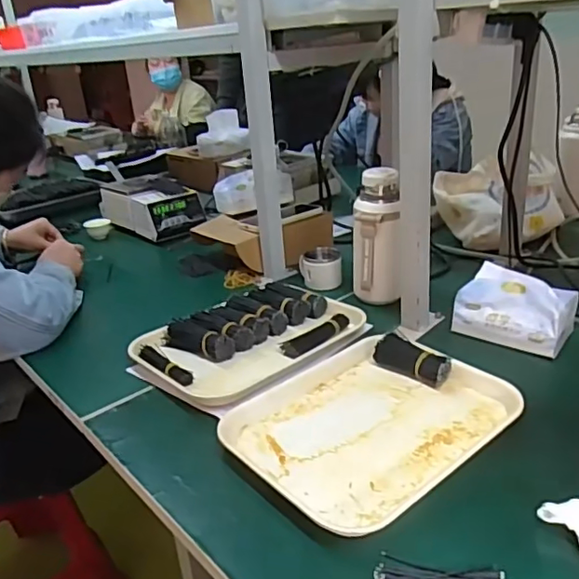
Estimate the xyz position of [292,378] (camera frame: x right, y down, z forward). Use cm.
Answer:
(0.4, 11.4, 72.4)

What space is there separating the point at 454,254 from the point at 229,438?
0.648 meters

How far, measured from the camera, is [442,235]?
117.8 cm

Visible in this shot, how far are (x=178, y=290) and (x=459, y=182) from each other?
0.613 metres

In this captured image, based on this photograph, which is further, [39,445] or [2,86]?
[39,445]

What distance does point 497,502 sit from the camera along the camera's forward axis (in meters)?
0.514

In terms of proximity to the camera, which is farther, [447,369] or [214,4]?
[214,4]

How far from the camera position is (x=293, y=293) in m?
0.915

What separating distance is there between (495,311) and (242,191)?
22.53 inches

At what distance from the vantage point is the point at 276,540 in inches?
20.11

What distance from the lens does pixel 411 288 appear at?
2.641 ft

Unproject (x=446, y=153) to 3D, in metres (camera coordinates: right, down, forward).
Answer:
(0.455, -0.395, 1.634)

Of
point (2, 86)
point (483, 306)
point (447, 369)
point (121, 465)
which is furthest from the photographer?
point (2, 86)

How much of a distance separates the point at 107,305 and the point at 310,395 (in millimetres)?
516

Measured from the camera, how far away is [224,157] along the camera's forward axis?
1.688 meters

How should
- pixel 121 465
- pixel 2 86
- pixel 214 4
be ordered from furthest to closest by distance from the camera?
pixel 214 4 → pixel 2 86 → pixel 121 465

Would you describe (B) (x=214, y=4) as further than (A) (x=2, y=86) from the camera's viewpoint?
Yes

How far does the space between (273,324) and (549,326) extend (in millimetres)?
375

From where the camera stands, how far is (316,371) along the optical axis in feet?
2.413

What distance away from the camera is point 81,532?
126.8 centimetres

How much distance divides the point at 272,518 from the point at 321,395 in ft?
0.639

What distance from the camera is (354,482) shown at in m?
0.560

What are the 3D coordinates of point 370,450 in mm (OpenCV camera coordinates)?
(86, 171, 600)
